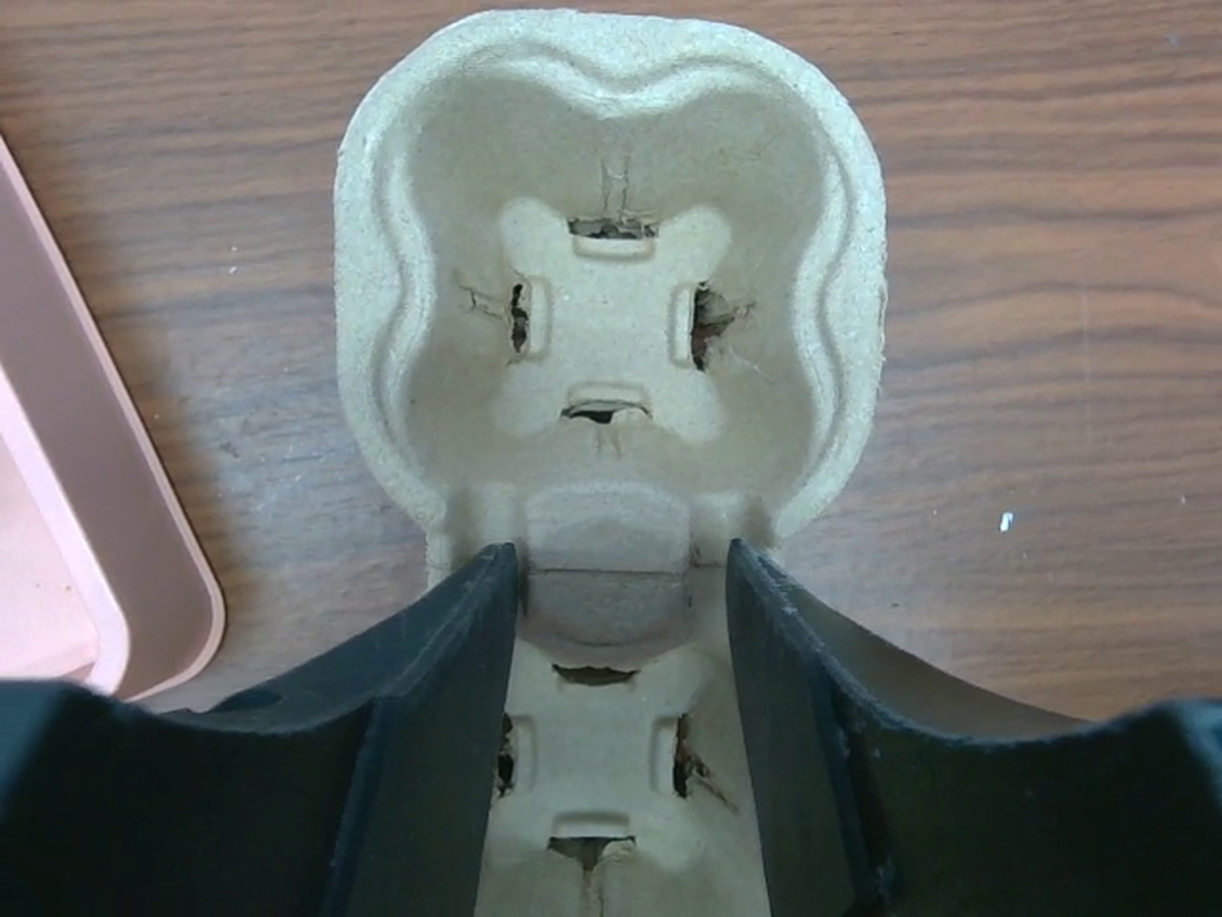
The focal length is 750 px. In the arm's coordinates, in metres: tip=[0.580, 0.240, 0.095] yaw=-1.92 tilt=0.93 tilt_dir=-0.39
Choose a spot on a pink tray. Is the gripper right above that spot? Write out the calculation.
Pink tray: at (111, 606)
Spot straight below the gripper: (619, 560)
Gap right in the image ≈ -0.116 m
Gap up in the image ≈ -0.012 m
Image right, in the arm's axes = (cos(yaw), sin(yaw)) = (cos(-1.92), sin(-1.92)) = (-0.342, -0.940)
Image up, in the arm's axes = (-sin(yaw), cos(yaw)) = (0.940, -0.342)
Move = gap right × image right + gap up × image up = -0.116 × (-0.342, -0.940) + (-0.012) × (0.940, -0.342) = (0.028, 0.113) m
Goal = tip + move = (0.580, 0.240) + (0.028, 0.113) = (0.608, 0.353) m
Distance to move = √(0.028² + 0.113²) = 0.116 m
Lined up (within 0.02 m)? 0.116 ≥ 0.02, so no
